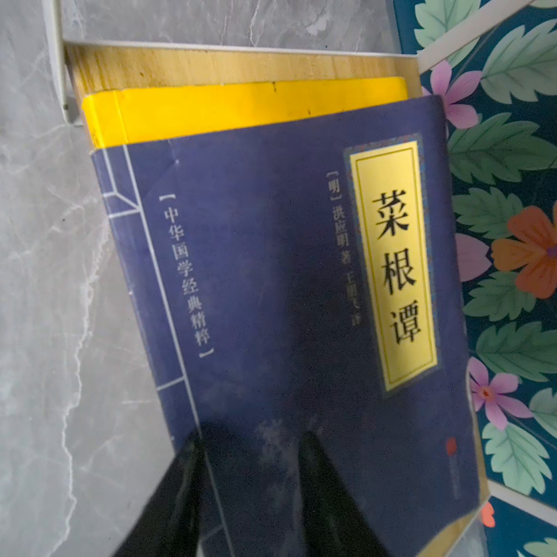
To centre the yellow book located at (155, 113), which direction would be counterproductive to pan, right or left?
right
If tape were laid horizontally from the left edge of the picture, which would it reach using less tape, the navy book located at (285, 229) or the yellow book located at (155, 113)?
the yellow book
If you convert top-origin pixel y to y-up coordinates using y' = height - y, which has the smaller y', the navy book located at (285, 229) or the yellow book located at (155, 113)?
the navy book
